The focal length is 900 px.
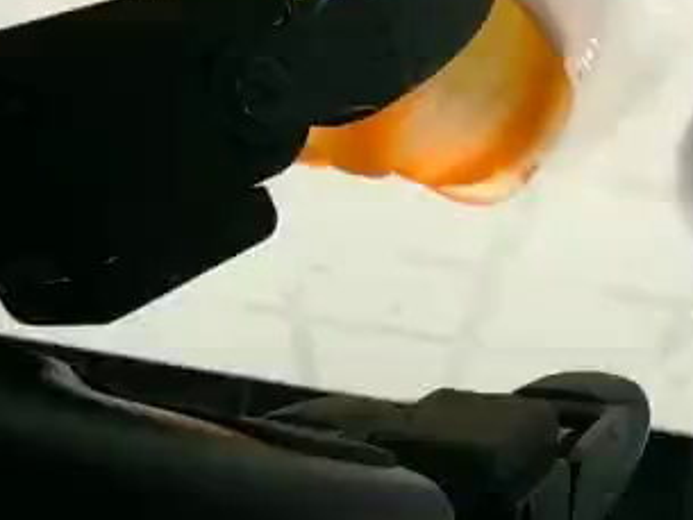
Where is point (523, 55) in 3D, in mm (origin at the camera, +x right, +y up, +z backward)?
(44, 51, -219)

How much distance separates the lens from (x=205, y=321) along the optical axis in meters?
0.484

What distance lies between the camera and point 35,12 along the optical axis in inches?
10.67

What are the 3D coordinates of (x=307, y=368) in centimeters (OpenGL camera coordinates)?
(-2.1, -6.3, -51.9)

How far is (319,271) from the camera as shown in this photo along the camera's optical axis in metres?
0.393

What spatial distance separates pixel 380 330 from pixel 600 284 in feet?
0.425

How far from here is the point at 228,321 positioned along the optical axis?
476 mm

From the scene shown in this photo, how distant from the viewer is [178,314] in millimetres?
486

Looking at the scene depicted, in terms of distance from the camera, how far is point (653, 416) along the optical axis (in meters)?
0.480

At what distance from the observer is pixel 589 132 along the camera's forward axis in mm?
262

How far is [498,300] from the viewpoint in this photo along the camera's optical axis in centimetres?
38.1

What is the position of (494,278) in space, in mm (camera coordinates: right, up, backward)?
(61, -8, -364)

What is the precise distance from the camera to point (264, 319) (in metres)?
0.461
